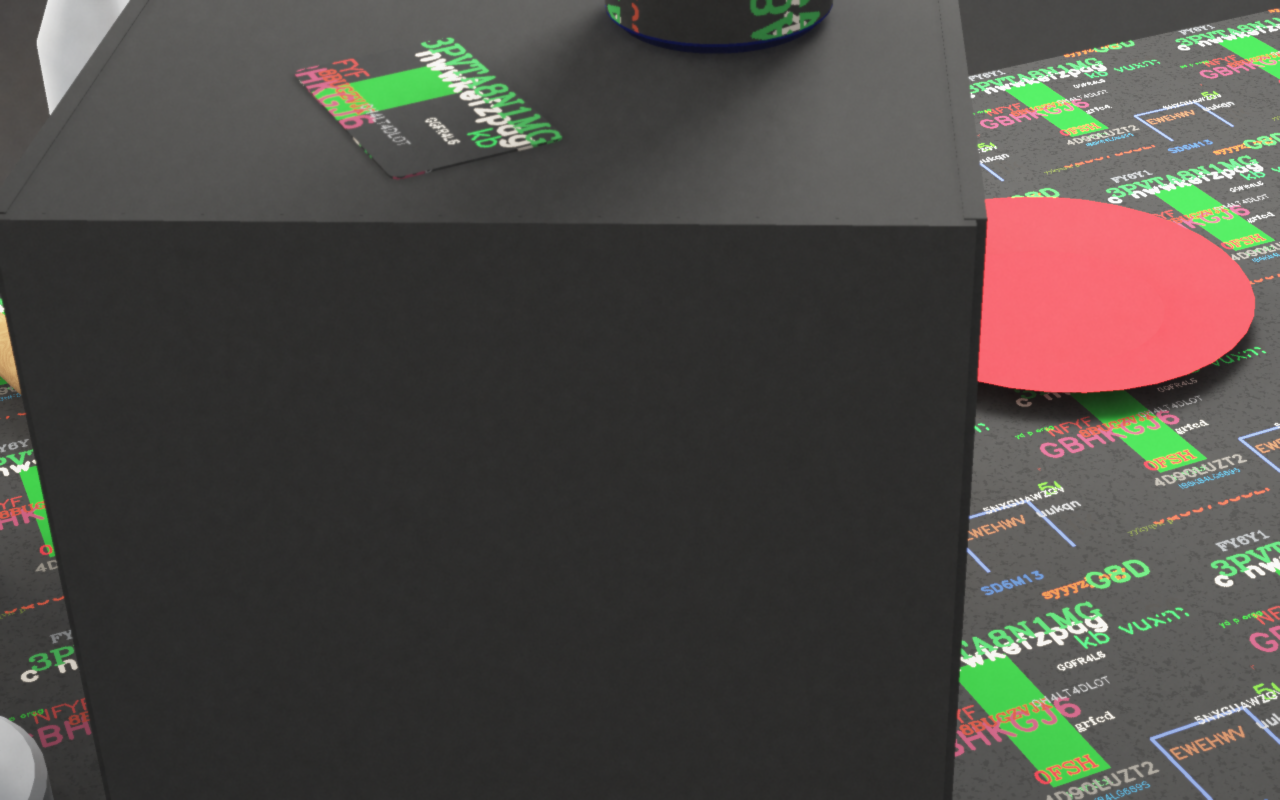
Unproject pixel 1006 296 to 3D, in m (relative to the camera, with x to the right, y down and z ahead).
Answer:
(0.199, -0.056, 1.205)

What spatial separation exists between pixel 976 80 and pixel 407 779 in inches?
34.09

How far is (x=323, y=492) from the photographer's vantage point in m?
0.654

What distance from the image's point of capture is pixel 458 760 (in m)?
0.706

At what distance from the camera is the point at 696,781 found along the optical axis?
0.704m

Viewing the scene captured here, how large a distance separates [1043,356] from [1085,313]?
0.171 ft

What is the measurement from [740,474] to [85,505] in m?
0.196

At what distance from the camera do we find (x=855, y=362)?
617 millimetres

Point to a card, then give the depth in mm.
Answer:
[426, 108], 664 mm

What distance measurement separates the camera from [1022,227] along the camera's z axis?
1259mm

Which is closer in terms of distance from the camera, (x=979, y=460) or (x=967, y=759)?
(x=967, y=759)

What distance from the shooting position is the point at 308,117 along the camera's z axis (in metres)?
0.663

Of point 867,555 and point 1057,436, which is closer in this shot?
point 867,555

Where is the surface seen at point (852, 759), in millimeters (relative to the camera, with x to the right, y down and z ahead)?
(67, 113, 695)

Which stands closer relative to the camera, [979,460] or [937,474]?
[937,474]

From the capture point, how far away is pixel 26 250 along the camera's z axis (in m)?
0.617

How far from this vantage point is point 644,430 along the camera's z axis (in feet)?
2.081

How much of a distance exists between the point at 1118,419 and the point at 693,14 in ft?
1.619
